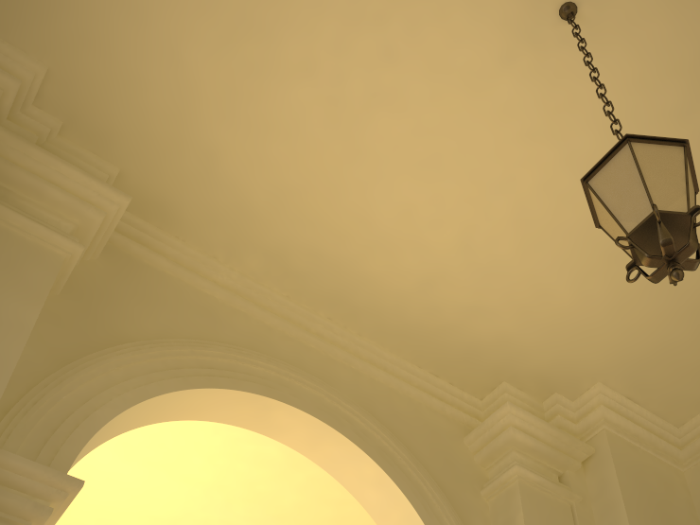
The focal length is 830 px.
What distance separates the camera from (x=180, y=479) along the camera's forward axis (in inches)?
310

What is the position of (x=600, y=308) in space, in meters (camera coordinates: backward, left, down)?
(-6.34, -1.93, 0.35)

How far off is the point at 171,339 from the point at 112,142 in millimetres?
1343

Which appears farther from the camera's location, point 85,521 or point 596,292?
point 85,521

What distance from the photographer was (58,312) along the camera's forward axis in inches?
202

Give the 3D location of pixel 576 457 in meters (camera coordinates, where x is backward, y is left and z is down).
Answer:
(-6.61, -1.86, 1.59)

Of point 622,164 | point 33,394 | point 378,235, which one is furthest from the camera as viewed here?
point 378,235

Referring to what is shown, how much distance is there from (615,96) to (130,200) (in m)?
3.11

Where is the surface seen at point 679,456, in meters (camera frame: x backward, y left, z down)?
(-7.01, -2.89, 1.68)

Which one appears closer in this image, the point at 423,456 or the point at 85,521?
the point at 423,456

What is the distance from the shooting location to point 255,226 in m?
6.00

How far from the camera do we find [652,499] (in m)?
6.41

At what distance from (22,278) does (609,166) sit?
316 centimetres

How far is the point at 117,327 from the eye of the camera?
209 inches

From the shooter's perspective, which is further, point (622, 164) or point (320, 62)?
point (320, 62)

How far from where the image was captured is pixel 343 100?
5420 mm

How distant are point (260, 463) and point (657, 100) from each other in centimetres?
466

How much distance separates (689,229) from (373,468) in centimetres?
323

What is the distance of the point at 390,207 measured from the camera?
19.3 ft

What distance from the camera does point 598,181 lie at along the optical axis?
3445mm

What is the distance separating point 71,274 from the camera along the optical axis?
5413mm

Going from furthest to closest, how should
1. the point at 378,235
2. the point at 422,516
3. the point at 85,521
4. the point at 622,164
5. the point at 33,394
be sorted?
the point at 85,521
the point at 378,235
the point at 422,516
the point at 33,394
the point at 622,164

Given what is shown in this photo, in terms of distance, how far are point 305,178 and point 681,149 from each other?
289cm
